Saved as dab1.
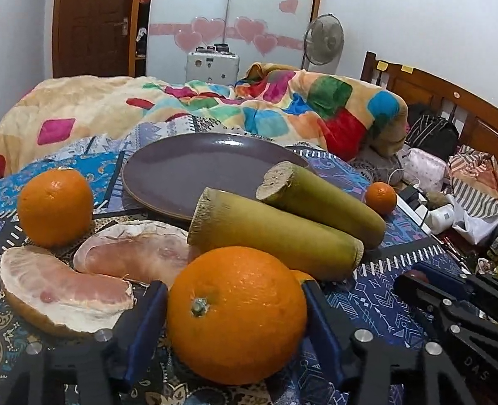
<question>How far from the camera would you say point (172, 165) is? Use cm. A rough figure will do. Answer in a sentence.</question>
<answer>In this image, the depth of point (172, 165) is roughly 26 cm.</answer>
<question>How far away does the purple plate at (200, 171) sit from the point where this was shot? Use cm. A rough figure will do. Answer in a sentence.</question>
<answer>The purple plate at (200, 171) is at a depth of 26 cm.</answer>
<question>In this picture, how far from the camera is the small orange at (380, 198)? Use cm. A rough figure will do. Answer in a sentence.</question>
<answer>From the lens, the small orange at (380, 198) is about 24 cm away.</answer>
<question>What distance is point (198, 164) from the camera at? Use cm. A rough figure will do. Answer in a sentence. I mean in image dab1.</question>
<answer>Point (198, 164) is at a depth of 27 cm.</answer>
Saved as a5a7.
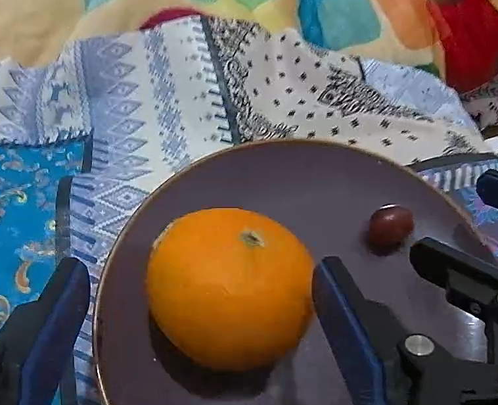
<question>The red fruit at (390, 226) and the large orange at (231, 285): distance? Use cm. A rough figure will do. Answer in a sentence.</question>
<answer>The distance of the red fruit at (390, 226) from the large orange at (231, 285) is about 10 cm.</answer>
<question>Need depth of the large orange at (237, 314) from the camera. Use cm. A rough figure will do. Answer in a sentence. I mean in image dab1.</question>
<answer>Relative to the camera, the large orange at (237, 314) sits at a depth of 8 cm.</answer>
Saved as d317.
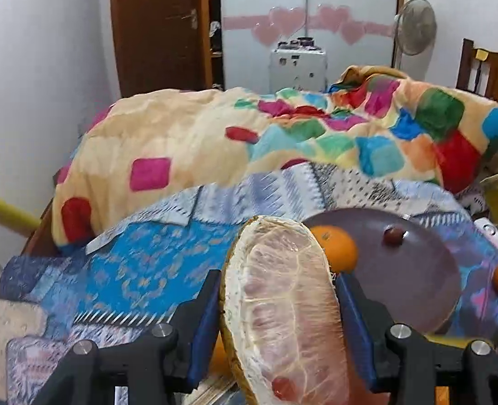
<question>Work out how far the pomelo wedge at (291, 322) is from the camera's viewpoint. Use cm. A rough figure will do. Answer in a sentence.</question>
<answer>Seen from the camera, the pomelo wedge at (291, 322) lies at a depth of 10 cm.</answer>
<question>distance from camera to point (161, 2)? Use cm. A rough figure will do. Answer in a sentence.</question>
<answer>Point (161, 2) is at a depth of 196 cm.</answer>
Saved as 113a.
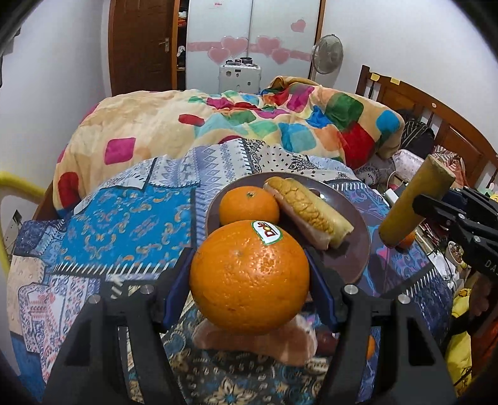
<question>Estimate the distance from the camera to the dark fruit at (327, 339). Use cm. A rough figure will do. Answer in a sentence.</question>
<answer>The range from the camera to the dark fruit at (327, 339) is 13 cm.</answer>
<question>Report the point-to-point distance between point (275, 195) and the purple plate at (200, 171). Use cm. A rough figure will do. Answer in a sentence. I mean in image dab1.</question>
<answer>Measured point to point, point (275, 195) and the purple plate at (200, 171) are 13 cm apart.</answer>
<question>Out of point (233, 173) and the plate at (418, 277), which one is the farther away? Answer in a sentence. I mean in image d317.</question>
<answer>From the camera's viewpoint, the farther of point (233, 173) and the plate at (418, 277) is point (233, 173).</answer>
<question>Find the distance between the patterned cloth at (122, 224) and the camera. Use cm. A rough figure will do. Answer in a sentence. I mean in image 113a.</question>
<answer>The depth at the patterned cloth at (122, 224) is 21 cm.</answer>
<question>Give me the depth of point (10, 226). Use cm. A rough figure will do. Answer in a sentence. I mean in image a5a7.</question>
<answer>The distance between the lens and point (10, 226) is 17 cm.</answer>
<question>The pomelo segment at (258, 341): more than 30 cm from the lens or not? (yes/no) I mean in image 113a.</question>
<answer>No.</answer>
